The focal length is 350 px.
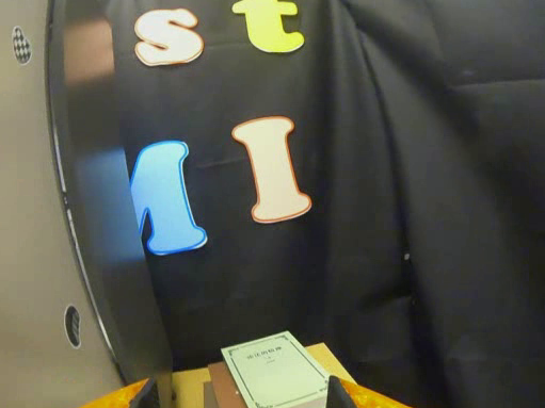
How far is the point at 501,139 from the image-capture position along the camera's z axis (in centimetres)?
52.1

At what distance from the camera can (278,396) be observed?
1.315 ft

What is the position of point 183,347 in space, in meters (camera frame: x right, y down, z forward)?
(-0.182, 0.337, 0.631)

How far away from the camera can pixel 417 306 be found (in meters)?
0.676

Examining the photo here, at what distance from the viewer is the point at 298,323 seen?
2.468 ft

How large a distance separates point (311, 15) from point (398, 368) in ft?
3.489

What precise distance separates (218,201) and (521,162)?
60.3 centimetres

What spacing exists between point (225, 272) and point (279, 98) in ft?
1.554

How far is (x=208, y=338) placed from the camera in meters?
0.657

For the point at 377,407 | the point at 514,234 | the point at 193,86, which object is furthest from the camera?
the point at 193,86

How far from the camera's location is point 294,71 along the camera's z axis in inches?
31.50

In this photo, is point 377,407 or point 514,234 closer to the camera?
point 377,407

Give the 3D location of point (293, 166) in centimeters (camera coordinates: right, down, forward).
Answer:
(5.0, -9.8, 78.3)

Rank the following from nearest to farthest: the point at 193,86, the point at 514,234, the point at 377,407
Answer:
the point at 377,407, the point at 514,234, the point at 193,86

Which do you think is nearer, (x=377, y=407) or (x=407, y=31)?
(x=377, y=407)

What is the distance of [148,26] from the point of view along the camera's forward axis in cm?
66.0

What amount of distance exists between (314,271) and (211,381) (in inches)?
14.54

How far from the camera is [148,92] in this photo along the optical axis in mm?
657

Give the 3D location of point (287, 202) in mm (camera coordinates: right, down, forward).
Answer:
(34, -3, 770)

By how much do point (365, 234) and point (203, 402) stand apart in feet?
1.715

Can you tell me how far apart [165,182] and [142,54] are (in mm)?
342

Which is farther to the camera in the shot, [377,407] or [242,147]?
[242,147]

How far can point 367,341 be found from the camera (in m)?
0.707
